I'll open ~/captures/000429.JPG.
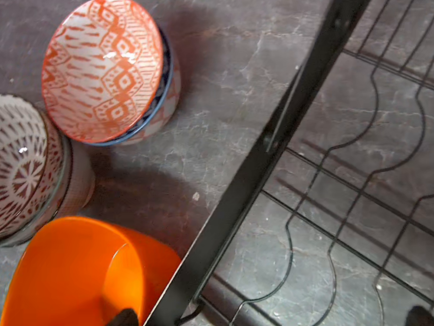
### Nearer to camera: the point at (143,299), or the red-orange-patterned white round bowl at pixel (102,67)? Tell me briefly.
The point at (143,299) is nearer the lens.

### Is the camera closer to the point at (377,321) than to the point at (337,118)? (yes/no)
Yes

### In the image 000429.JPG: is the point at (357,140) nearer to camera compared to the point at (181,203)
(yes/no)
Yes

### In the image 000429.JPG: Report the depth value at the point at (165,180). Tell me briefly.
It's about 29.8cm away.

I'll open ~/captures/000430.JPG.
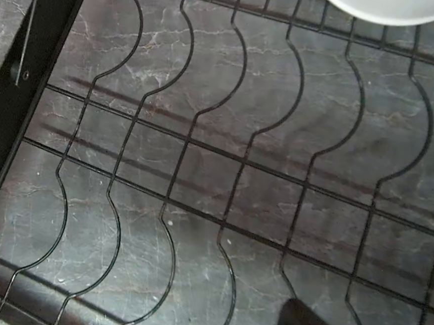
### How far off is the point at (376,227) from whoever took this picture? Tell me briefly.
It's 24.4cm away.

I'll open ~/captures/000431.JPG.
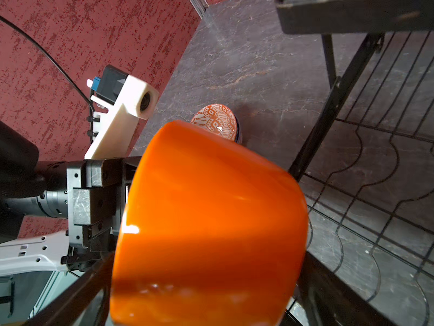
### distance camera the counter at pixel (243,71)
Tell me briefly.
Somewhere near 45.6cm.

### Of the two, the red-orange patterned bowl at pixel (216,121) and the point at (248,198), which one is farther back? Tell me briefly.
The red-orange patterned bowl at pixel (216,121) lies farther out.

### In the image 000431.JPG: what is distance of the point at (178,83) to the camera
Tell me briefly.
Depth: 60.3cm.

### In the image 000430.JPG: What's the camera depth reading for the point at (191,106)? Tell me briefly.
I'd estimate 23.8cm.

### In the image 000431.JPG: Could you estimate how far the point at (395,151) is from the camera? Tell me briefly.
About 25.6cm.

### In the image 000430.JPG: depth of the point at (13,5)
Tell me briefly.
About 23.0cm from the camera.

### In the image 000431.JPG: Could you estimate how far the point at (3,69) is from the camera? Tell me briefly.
Its depth is about 39.6cm.

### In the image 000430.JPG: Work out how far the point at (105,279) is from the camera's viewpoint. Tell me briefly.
Close to 21.6cm.

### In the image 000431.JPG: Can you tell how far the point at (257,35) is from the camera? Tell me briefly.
Looks like 47.1cm.

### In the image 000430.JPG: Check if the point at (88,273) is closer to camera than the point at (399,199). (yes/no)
Yes

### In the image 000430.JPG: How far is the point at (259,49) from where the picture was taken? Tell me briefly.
Maybe 24.9cm.

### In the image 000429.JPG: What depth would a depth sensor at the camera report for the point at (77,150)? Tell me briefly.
Its depth is about 27.9cm.

